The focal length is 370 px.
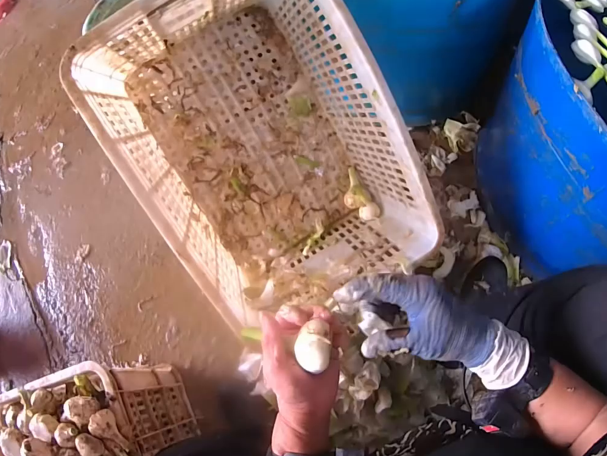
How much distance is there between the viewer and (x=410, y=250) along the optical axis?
57.1 centimetres

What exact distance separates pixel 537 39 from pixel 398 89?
0.37 metres

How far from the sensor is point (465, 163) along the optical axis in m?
0.80

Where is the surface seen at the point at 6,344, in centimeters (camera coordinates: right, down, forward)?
(-82.4, 29.2, 74.9)

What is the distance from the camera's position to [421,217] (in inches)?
22.37

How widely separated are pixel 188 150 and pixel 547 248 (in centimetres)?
68.6

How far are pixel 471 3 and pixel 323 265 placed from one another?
0.53m

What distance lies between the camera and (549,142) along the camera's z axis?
1.496 ft

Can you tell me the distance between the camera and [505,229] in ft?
2.30

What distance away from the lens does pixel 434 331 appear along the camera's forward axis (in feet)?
0.96

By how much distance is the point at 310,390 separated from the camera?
0.33 metres

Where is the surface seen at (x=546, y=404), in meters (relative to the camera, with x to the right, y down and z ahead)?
(0.241, 0.163, 0.277)

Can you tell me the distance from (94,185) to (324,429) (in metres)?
0.87

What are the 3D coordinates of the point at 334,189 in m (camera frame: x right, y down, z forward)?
(0.063, -0.080, 0.761)

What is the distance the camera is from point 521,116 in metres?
0.52

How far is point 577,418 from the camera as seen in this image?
26.1cm

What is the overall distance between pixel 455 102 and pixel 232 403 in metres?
0.84
